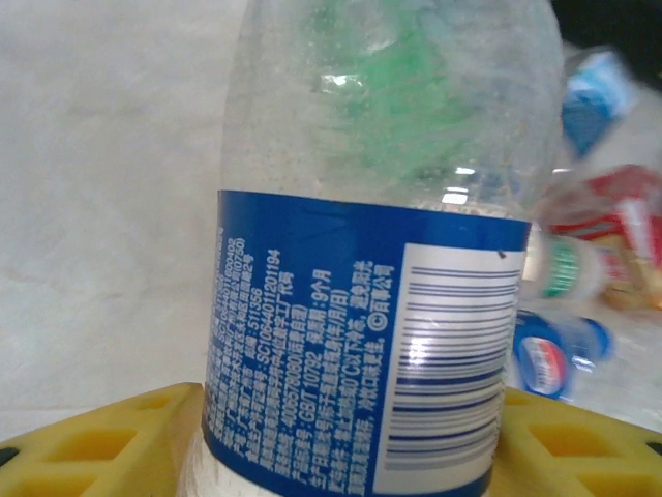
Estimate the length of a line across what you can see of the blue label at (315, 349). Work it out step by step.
True size ≈ 4.4 cm
Opposite edges: (210, 338), (501, 369)
Size in pixels = sqrt((501 - 210)^2 + (369 - 338)^2) = 293 px
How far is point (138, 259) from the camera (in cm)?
19.1
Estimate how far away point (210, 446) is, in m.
0.063
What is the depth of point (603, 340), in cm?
24.6
